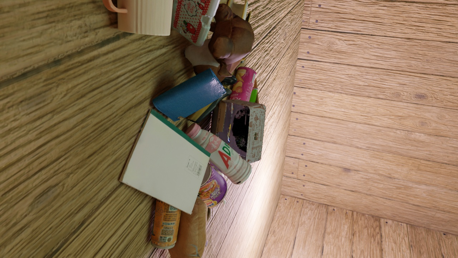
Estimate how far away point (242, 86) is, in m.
1.077
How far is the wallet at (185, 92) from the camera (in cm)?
67.1
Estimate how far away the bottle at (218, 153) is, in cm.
83.7
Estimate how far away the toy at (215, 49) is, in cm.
72.0
